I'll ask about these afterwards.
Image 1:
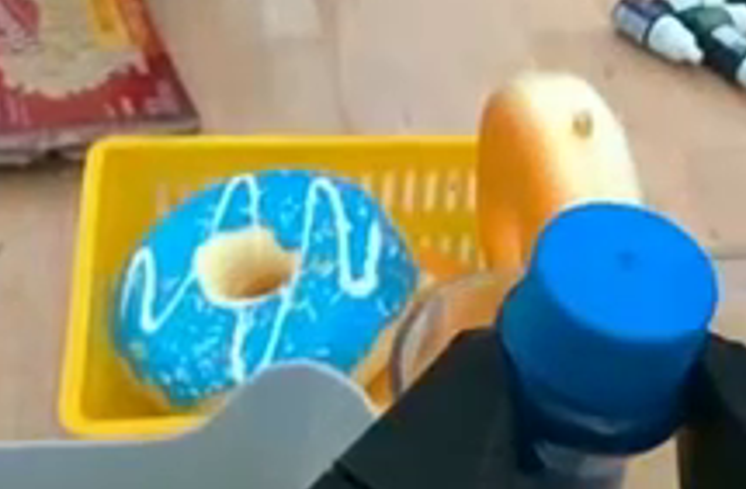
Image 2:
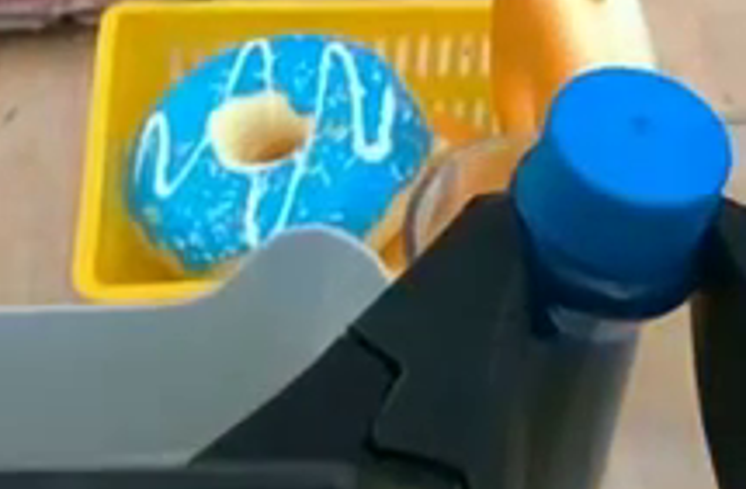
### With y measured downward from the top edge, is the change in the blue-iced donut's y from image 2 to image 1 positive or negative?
positive

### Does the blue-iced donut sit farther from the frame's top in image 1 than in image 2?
yes

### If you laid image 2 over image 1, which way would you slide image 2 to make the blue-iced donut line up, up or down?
down

